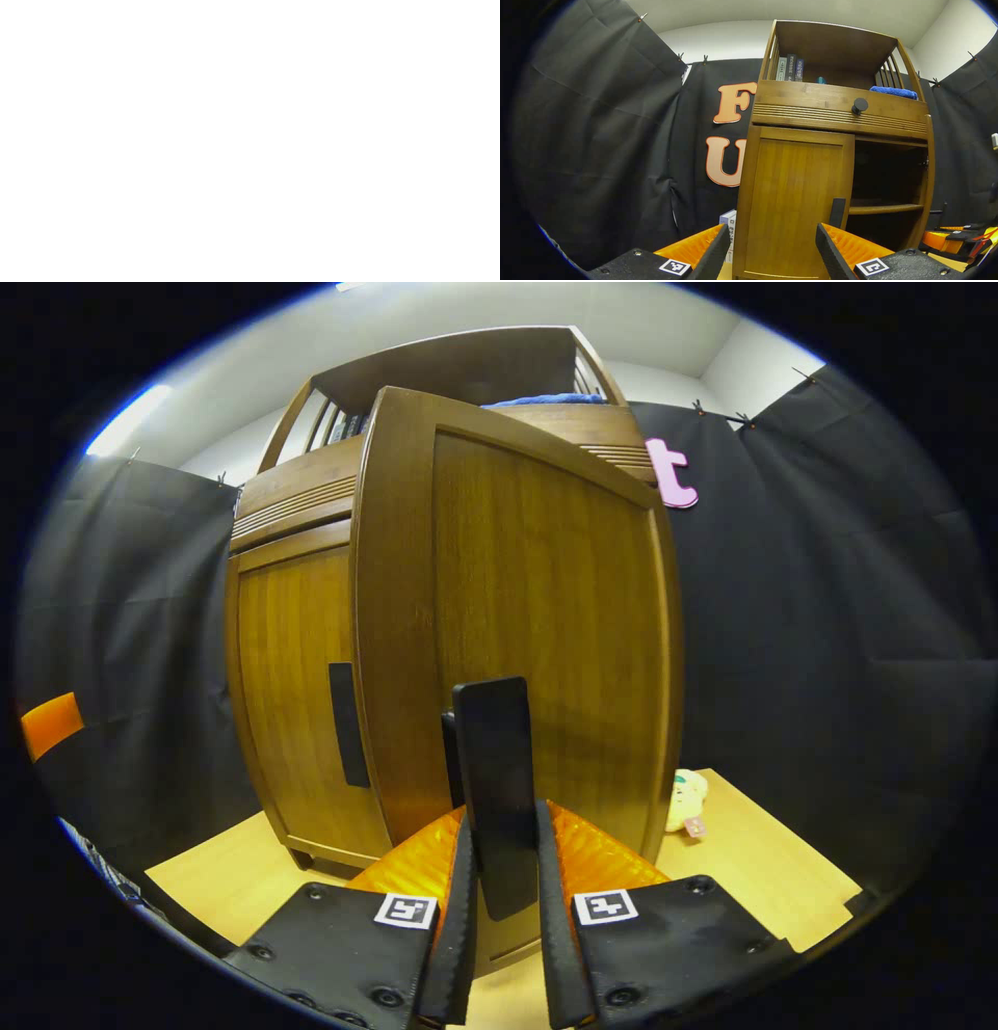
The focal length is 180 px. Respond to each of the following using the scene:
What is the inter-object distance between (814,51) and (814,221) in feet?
2.804

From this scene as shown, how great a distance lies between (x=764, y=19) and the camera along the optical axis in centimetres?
191.6

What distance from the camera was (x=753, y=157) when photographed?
1.432ft

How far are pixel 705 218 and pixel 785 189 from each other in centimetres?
82.5

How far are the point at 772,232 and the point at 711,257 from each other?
13.70 inches

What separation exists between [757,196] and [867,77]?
3.049 ft

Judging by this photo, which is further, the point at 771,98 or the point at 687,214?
the point at 687,214

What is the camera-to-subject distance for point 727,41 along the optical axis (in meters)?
1.889

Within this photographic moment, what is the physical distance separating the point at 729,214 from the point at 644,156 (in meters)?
0.607

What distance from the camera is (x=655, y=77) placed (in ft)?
3.154

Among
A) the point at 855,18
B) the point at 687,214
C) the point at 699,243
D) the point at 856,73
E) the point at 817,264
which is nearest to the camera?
the point at 699,243

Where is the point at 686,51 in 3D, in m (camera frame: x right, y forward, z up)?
(-0.869, 1.982, 1.312)

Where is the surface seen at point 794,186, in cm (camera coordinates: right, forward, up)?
(10.9, 40.3, -12.7)

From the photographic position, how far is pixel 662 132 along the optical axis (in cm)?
102.6

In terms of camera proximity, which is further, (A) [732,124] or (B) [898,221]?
(A) [732,124]

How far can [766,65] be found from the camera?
543 mm

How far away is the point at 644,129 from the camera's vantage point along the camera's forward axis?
88.5cm

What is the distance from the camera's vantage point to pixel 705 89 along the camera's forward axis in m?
1.167

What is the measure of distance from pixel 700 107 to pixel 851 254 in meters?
1.188

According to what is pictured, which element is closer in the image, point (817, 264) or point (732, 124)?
point (817, 264)

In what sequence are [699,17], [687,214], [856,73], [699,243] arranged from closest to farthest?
[699,243], [856,73], [687,214], [699,17]

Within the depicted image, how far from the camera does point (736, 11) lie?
181.7cm

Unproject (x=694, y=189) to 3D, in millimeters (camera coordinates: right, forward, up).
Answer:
(-356, 1055, -359)
